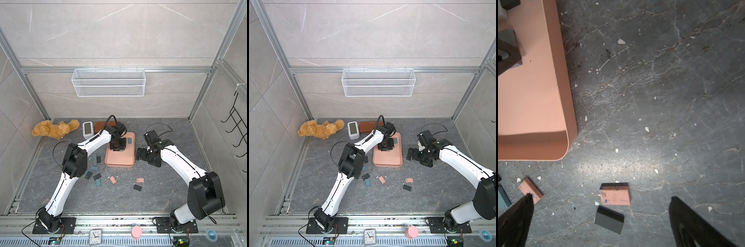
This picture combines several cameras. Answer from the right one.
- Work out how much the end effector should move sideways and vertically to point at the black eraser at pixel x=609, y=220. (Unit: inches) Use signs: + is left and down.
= [-0.3, 5.5]
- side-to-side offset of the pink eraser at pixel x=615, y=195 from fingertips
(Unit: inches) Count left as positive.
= -0.7
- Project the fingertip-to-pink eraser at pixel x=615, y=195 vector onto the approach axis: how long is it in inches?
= 3.1
